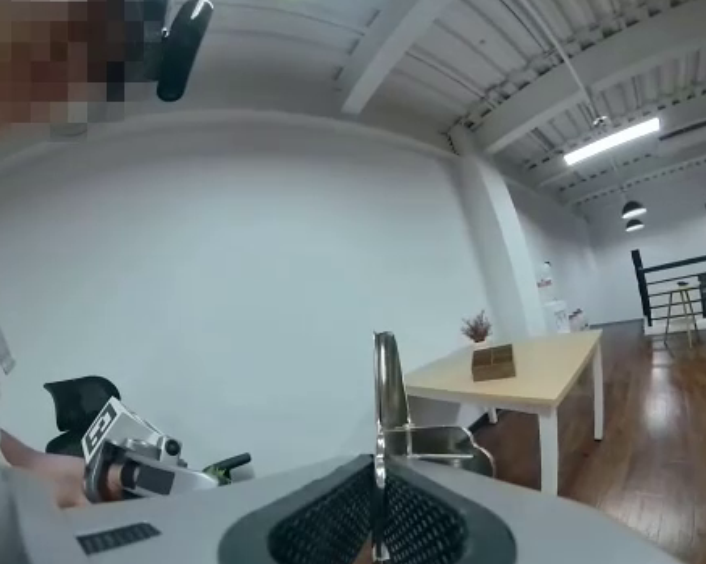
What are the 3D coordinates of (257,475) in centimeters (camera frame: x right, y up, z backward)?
(-49.0, -89.4, -90.8)

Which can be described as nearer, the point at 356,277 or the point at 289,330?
the point at 289,330

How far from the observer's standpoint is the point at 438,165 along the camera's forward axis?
2.168 m

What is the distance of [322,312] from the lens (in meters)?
1.308

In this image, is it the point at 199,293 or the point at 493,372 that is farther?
the point at 199,293

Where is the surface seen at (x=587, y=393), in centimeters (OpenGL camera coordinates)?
(203.9, -87.9, -139.9)

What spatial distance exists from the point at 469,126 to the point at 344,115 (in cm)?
141.6

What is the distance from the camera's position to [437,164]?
2160 mm

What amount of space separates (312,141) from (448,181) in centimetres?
127.1

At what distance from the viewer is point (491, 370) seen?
2.801ft

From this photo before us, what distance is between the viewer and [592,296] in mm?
3663

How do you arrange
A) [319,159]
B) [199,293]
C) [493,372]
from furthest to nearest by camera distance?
[319,159] → [199,293] → [493,372]

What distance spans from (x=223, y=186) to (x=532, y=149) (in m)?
3.479

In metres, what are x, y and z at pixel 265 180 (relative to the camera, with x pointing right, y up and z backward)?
(-0.501, 0.592, -1.384)

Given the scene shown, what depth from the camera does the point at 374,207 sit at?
5.467ft

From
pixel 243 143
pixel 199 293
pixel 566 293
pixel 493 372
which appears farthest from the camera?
pixel 566 293

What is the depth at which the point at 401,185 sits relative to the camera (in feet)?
6.082

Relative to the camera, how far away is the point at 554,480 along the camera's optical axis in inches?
19.55

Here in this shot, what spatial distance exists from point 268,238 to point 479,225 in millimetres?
1850

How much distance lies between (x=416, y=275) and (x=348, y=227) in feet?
1.858

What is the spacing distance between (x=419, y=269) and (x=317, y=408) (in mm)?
1138

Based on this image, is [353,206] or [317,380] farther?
[353,206]

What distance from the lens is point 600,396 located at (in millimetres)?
899
